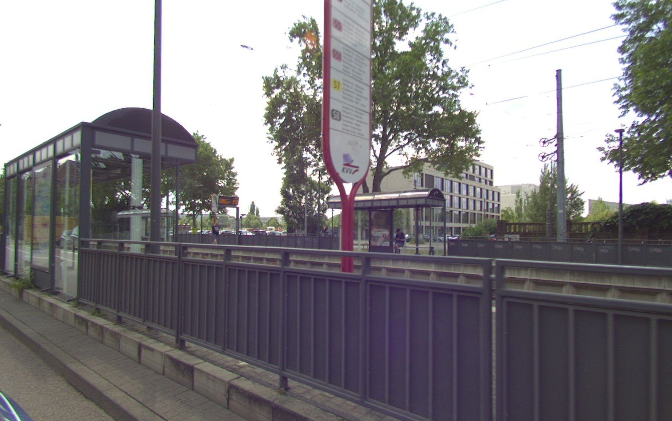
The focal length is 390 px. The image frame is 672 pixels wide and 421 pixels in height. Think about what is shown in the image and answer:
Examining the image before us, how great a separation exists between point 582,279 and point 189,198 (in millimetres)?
47330

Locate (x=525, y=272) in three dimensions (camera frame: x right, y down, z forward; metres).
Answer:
(5.56, 1.78, 11.66)

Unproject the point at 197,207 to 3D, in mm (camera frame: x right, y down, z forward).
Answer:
(-17486, -328, 48826)

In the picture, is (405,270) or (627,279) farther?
(405,270)

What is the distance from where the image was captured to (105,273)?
9110 mm

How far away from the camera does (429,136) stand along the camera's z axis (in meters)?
27.9

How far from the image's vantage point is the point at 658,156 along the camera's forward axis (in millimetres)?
18701

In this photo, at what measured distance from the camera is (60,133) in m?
6.17

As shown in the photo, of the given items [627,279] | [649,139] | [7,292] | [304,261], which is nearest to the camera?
[7,292]

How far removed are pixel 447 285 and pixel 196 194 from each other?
38670 mm

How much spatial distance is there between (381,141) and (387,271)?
818 inches

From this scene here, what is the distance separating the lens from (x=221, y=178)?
4682 cm

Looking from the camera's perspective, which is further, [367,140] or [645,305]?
[367,140]

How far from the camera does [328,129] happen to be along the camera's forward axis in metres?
2.52

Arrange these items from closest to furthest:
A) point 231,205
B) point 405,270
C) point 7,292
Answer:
1. point 7,292
2. point 405,270
3. point 231,205

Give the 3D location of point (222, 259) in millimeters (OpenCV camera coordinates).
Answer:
(-6337, 2610, 21515)

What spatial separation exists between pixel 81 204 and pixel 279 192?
4906cm

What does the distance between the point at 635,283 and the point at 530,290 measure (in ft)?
7.93

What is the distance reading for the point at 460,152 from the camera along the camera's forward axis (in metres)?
32.4

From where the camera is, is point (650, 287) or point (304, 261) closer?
point (650, 287)

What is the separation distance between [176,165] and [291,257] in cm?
1189

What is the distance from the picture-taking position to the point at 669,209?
88.1 ft

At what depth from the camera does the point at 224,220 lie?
4726 cm
